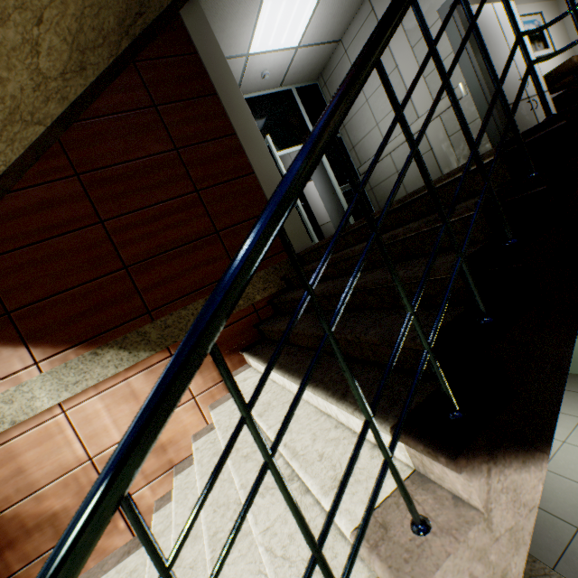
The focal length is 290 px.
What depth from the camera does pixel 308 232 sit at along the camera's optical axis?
5000 mm

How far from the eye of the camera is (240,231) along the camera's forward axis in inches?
133

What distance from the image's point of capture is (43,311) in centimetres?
263

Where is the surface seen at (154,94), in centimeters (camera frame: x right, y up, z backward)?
(-147, 213, -317)

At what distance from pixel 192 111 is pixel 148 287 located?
207cm

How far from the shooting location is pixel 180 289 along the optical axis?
3072 millimetres

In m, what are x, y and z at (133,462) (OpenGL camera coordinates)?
(-0.29, -0.33, -0.54)

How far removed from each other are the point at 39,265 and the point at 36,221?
0.41 meters

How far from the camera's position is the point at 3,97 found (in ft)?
6.77

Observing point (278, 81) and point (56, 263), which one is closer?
point (56, 263)

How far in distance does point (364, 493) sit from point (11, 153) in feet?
11.3

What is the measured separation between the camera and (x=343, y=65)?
5.64 metres

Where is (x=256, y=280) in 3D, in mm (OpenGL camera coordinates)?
(-372, 100, -3355)

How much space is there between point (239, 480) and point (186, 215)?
2.57 m

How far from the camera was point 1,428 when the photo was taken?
2432 mm

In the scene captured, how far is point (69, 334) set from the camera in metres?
2.69

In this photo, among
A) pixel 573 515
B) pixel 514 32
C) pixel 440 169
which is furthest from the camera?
pixel 440 169

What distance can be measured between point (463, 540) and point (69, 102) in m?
3.89

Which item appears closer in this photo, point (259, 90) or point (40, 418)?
point (40, 418)

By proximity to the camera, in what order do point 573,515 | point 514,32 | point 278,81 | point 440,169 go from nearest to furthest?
point 514,32
point 573,515
point 440,169
point 278,81

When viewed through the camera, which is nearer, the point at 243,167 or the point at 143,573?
the point at 143,573

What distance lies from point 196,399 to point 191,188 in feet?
7.51

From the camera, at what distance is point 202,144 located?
3307 mm
